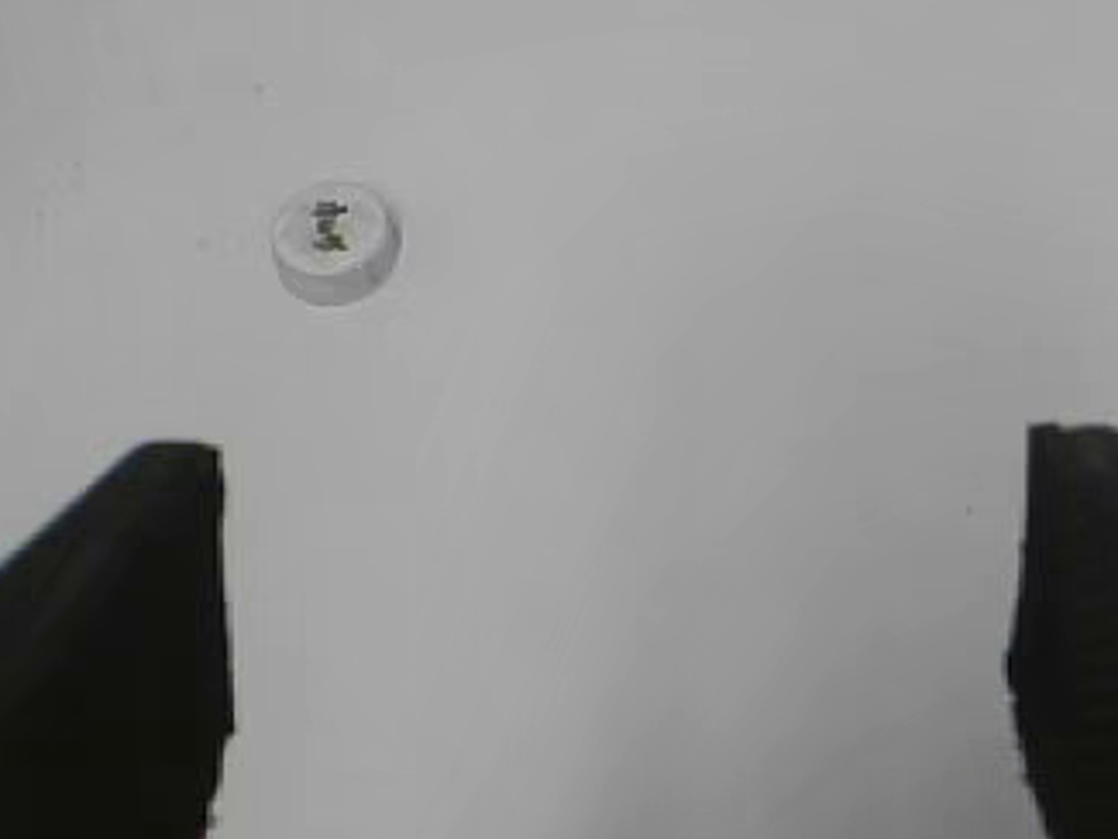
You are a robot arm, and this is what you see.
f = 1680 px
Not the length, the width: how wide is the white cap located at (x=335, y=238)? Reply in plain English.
3.0 centimeters
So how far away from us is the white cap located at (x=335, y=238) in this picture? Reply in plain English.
About 40.8 centimeters from the camera.
